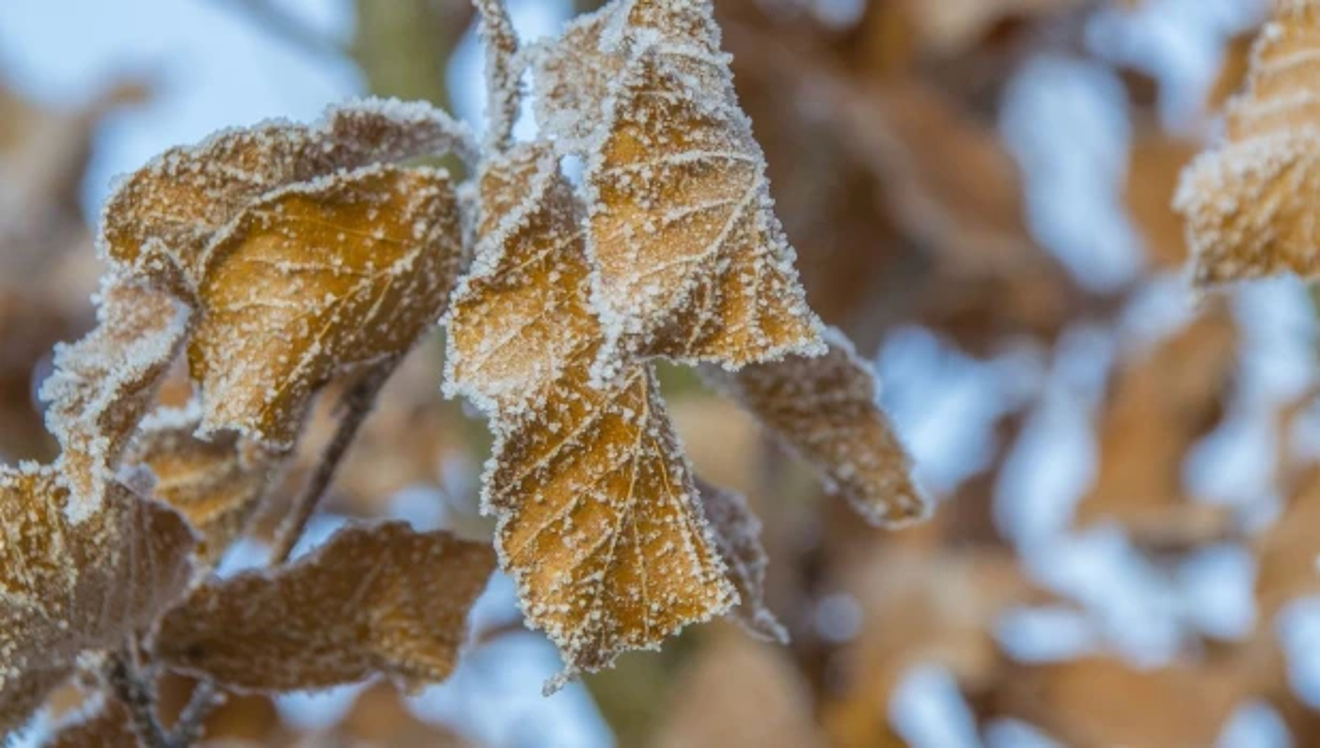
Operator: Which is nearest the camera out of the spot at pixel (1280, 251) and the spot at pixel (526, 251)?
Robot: spot at pixel (526, 251)
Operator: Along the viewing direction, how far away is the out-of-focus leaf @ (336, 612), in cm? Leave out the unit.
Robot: 30.6
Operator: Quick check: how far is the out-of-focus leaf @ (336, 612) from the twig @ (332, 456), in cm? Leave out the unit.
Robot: 2.4
